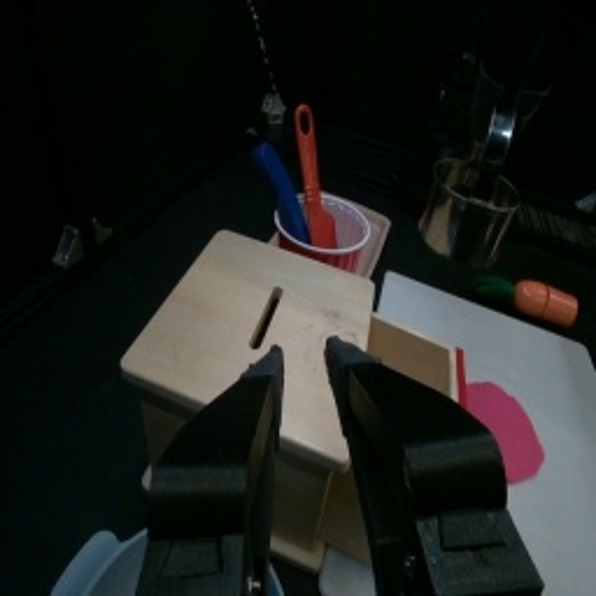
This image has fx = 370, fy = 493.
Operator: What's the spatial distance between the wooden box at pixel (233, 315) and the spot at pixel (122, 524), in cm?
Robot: A string stretched from the wooden box at pixel (233, 315) to the spot at pixel (122, 524) would measure 14.6 cm.
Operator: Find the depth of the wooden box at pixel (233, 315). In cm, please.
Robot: Relative to the camera, the wooden box at pixel (233, 315) sits at a depth of 25.8 cm.
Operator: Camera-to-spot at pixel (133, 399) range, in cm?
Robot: The estimated depth of the spot at pixel (133, 399) from the camera is 33.8 cm.
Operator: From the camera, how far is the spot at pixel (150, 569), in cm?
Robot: From the lens, the spot at pixel (150, 569) is about 6.7 cm away.
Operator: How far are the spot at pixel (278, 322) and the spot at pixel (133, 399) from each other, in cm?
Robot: The real-world distance between the spot at pixel (278, 322) and the spot at pixel (133, 399) is approximately 17.0 cm.
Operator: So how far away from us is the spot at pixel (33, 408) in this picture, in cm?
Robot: From the lens, the spot at pixel (33, 408) is about 31.5 cm away.
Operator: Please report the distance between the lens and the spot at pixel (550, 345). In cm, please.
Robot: The spot at pixel (550, 345) lies at roughly 49.1 cm from the camera.
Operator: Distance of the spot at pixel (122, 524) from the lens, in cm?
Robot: The spot at pixel (122, 524) is at a depth of 26.8 cm.
